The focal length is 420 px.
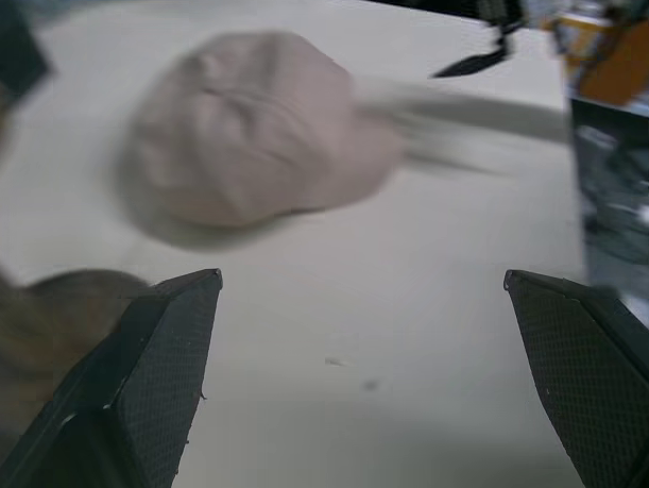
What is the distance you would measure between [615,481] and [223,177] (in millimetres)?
305

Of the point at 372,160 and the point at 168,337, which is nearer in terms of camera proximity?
the point at 168,337

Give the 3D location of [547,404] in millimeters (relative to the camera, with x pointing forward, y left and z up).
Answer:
(84, -45, -33)

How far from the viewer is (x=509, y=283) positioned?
0.337ft

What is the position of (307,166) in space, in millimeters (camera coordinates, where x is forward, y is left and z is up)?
(341, 14, 63)

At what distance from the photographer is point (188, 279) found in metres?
0.092

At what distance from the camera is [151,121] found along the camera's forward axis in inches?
14.96

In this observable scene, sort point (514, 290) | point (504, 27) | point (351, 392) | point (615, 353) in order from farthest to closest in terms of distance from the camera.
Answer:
point (504, 27), point (351, 392), point (514, 290), point (615, 353)

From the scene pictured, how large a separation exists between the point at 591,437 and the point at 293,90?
1.082 feet

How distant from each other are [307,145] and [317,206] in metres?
0.077

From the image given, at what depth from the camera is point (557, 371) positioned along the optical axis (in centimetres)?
8.1

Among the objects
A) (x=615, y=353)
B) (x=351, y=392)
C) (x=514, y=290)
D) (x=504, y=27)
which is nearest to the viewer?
(x=615, y=353)

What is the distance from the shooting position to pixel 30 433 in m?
0.054

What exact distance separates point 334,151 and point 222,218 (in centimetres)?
10.9

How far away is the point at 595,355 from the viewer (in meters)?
0.070

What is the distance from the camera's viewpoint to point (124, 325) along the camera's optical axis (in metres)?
0.068

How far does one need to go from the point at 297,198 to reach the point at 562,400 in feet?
0.958

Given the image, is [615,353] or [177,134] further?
[177,134]

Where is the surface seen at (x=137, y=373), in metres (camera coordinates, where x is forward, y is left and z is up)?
(0.060, 0.027, -0.019)

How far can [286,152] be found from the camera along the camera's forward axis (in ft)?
1.087

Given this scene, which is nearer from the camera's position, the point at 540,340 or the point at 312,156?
the point at 540,340

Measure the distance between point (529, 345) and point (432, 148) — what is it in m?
0.392

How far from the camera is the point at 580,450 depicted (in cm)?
7.3
